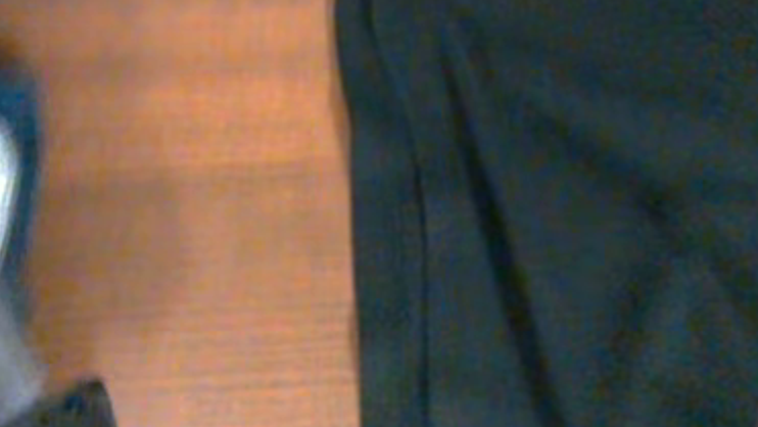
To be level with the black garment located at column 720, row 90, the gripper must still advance 0.22 m.
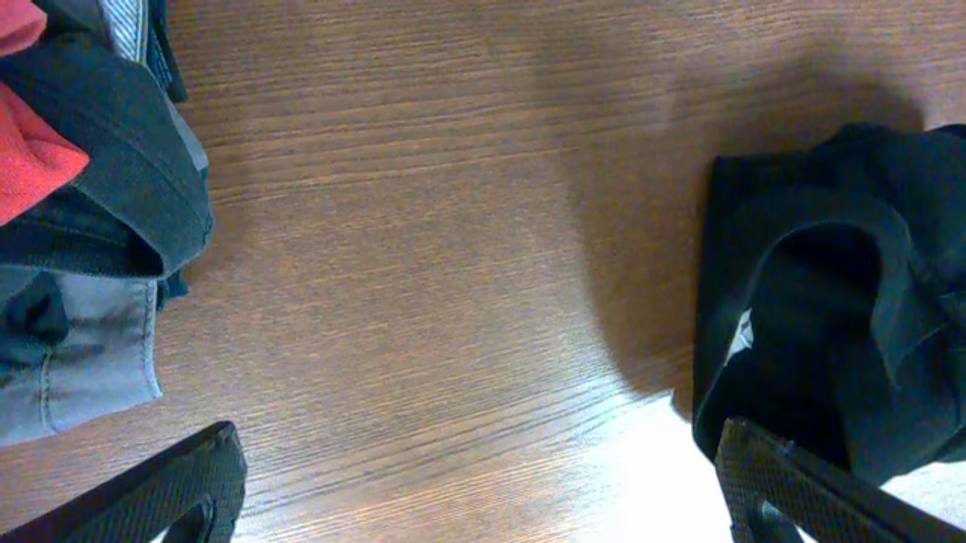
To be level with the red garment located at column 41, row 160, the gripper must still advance 0.06 m.
